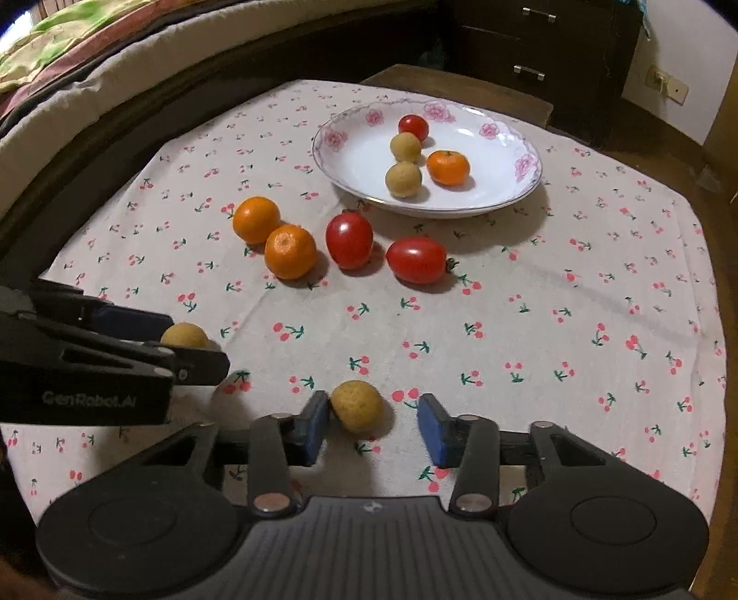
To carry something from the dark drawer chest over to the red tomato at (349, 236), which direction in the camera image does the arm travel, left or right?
left

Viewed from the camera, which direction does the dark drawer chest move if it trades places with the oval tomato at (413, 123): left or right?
left

